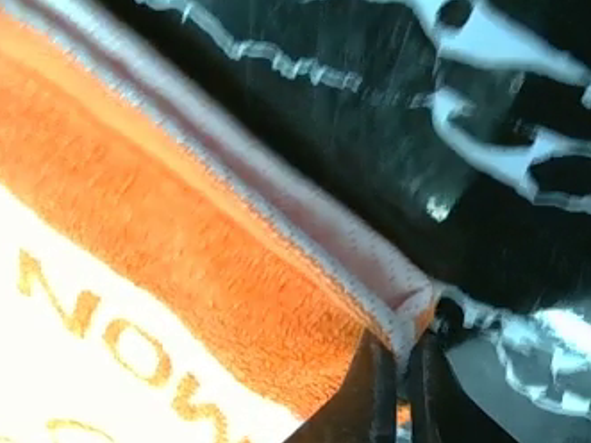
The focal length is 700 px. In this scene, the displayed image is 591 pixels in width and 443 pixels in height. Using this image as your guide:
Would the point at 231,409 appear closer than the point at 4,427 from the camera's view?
Yes

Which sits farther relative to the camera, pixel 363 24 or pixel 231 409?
pixel 231 409

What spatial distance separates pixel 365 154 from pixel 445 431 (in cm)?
5.6

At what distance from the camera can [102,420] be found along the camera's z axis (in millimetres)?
227

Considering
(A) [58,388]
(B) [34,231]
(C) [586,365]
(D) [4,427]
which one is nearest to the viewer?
(C) [586,365]

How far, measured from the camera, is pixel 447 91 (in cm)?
11.1

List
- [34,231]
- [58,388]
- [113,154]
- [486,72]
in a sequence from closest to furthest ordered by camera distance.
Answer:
[486,72], [113,154], [34,231], [58,388]

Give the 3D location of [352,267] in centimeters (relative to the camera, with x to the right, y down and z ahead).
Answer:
(1.1, 0.9, 13.7)

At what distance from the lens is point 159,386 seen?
19.6 cm

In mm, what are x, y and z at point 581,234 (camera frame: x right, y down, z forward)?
(48, 2, 113)

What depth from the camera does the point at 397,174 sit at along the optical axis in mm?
126

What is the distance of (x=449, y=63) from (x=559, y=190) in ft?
0.090

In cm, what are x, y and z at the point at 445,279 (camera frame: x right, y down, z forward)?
(2.9, 1.1, 13.5)

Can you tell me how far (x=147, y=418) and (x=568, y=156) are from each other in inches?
5.99

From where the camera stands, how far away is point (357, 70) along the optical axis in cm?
11.8

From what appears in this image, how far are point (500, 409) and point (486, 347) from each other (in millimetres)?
19

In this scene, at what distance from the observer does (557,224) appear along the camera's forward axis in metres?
0.114

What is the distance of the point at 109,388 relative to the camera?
0.212 metres

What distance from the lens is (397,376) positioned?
11.9cm

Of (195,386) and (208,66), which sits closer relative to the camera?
(208,66)

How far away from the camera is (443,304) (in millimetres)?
139

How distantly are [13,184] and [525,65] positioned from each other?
4.87 inches
